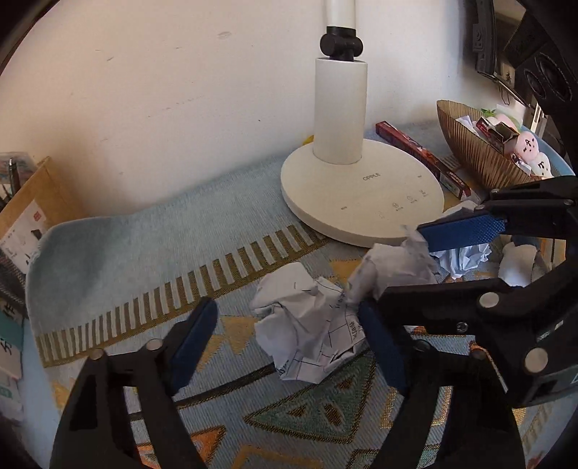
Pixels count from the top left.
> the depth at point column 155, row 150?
Point column 155, row 150 sits about 6.9 inches away.
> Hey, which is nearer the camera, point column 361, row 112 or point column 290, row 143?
Point column 361, row 112 sits closer.
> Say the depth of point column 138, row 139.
It's 6.2 inches away.
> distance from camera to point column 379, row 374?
Depth: 3.9 inches.
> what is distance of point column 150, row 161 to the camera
Point column 150, row 161 sits about 7.0 inches away.
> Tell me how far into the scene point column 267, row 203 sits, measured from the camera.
Close to 7.5 inches.
